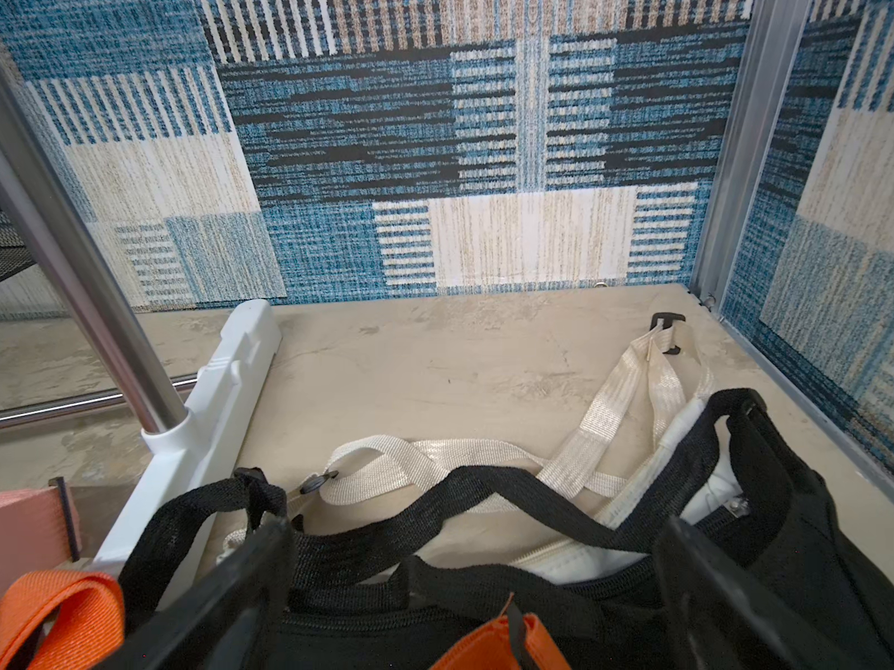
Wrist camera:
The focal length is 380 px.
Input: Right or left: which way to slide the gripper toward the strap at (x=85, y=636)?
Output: left
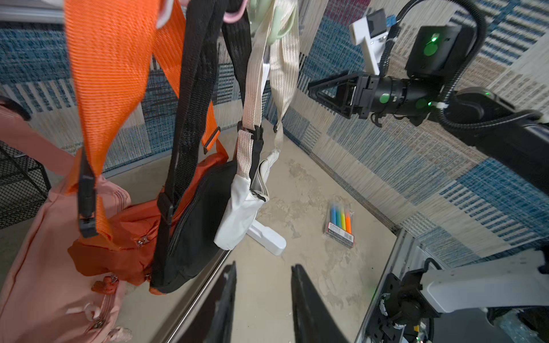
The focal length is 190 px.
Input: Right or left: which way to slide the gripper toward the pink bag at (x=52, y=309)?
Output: left
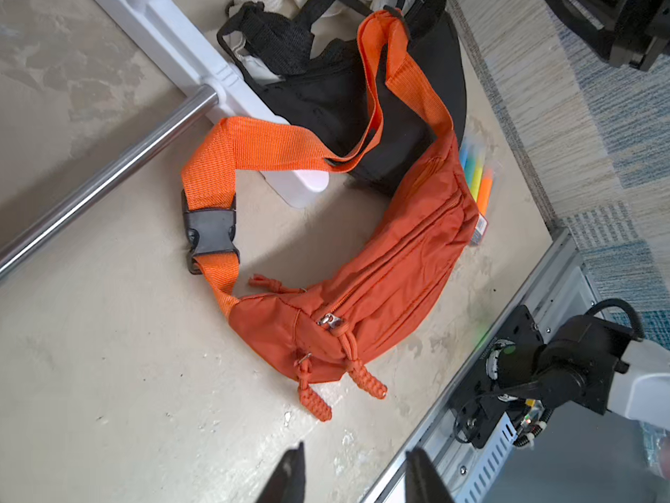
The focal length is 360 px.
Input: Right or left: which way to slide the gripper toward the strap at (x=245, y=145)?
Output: left
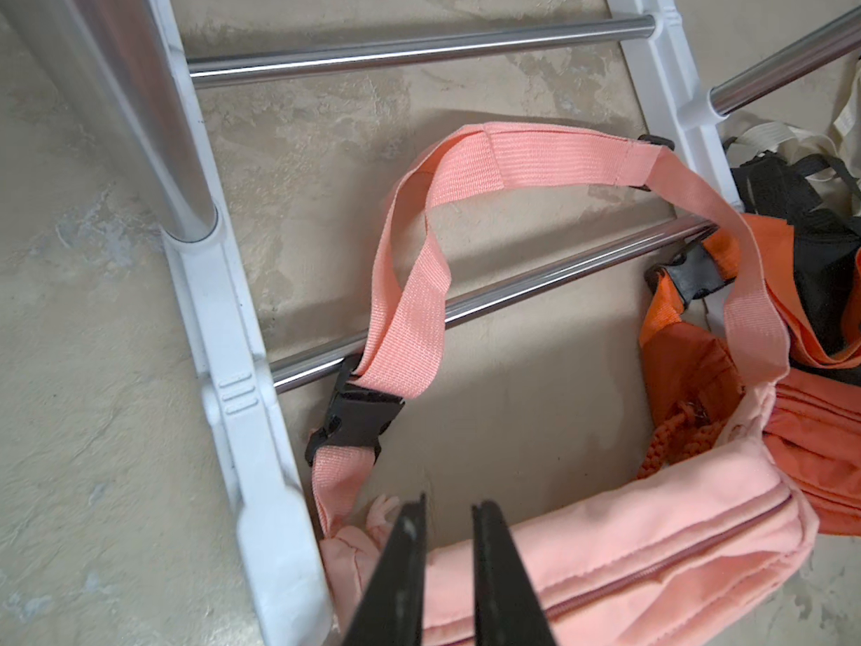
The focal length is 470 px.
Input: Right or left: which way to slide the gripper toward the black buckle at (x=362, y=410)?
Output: left
